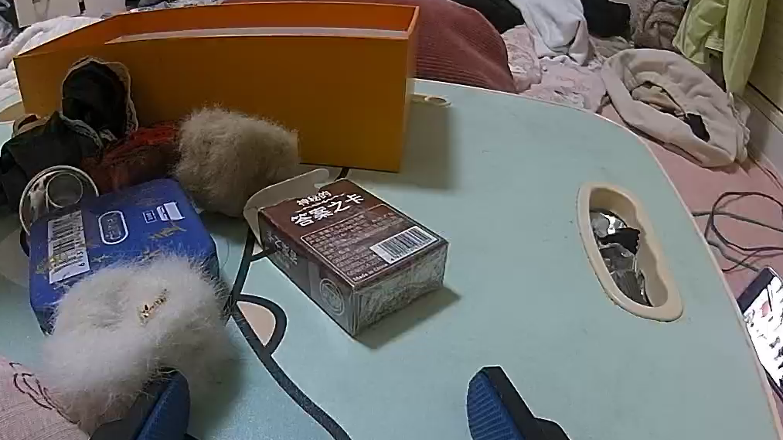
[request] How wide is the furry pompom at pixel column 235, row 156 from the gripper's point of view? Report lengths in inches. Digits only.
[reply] 1.9
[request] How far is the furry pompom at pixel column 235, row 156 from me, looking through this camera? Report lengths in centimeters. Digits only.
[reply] 19.1
